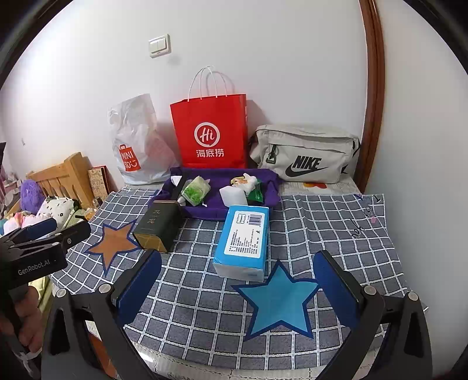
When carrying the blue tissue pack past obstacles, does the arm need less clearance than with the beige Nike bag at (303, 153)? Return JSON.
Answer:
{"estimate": "yes"}
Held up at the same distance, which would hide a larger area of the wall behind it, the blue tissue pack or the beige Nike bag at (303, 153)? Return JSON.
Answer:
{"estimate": "the beige Nike bag"}
